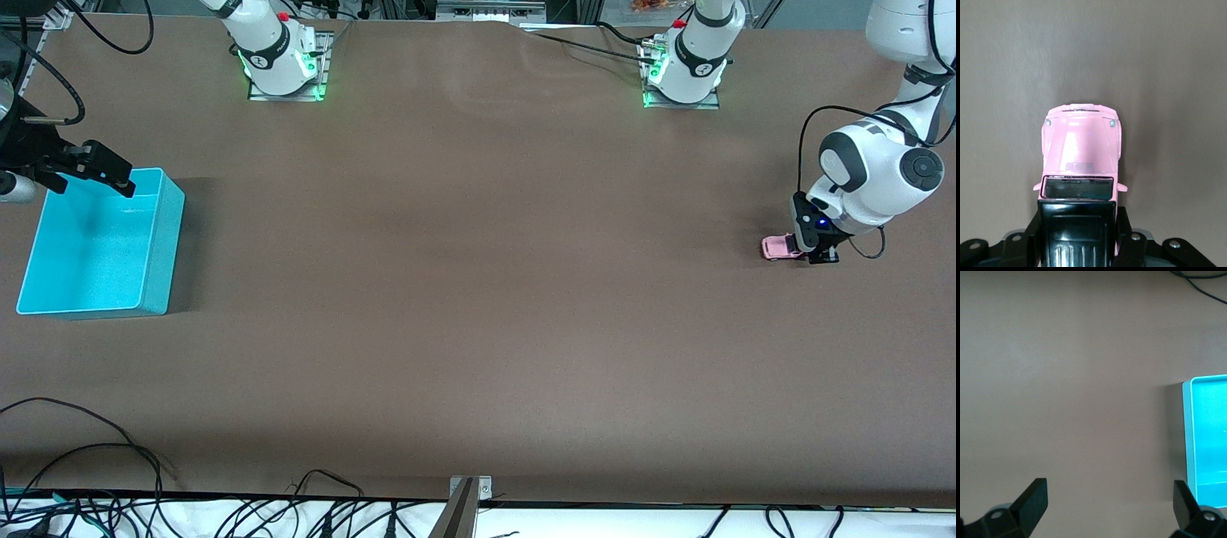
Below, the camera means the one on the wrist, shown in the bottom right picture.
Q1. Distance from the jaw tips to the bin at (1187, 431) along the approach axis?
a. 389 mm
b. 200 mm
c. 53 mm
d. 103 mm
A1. a.

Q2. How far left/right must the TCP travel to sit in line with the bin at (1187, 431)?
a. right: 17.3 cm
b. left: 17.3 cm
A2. a.

